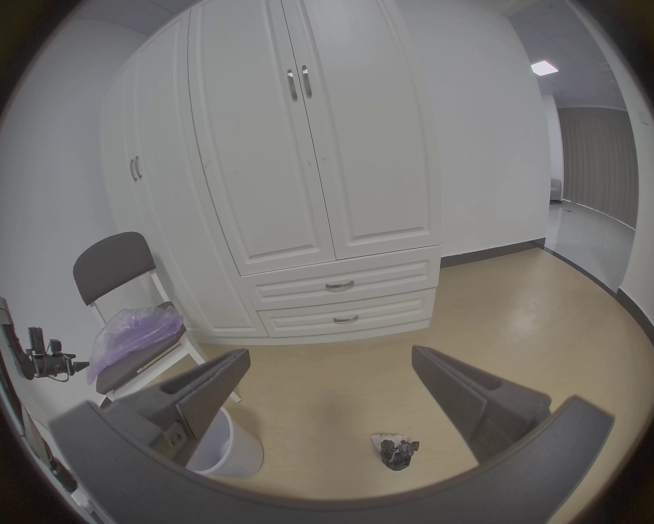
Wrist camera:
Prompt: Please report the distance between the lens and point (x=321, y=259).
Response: 63.4 centimeters

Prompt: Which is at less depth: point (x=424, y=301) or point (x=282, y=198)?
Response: point (x=282, y=198)

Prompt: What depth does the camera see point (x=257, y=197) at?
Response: 54.8 centimeters

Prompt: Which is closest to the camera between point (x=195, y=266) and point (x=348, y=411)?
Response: point (x=348, y=411)

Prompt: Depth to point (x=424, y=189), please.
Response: 50.8 centimeters

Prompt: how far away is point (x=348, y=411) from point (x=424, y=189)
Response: 81.2 centimeters

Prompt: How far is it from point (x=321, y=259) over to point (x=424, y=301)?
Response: 47.7 centimeters

